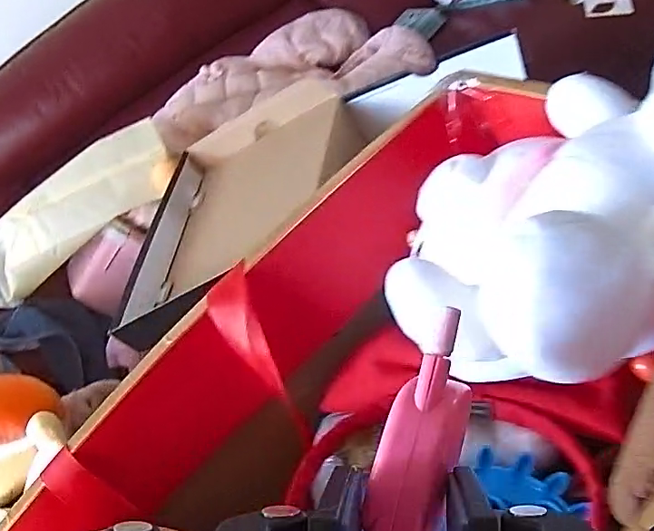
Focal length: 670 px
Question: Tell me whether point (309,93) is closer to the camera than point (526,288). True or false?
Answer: false

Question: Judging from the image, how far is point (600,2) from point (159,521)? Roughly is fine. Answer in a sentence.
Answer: It's about 41 inches.

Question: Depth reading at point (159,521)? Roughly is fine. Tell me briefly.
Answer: Estimated at 15 inches.

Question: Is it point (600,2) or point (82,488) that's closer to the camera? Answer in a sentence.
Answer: Point (82,488) is nearer.

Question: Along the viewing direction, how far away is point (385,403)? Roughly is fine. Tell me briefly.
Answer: Looks like 14 inches.

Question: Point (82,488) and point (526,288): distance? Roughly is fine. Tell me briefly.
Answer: About 11 inches.

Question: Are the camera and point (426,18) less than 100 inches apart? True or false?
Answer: true

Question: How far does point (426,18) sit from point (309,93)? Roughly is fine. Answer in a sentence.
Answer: They're about 24 inches apart.

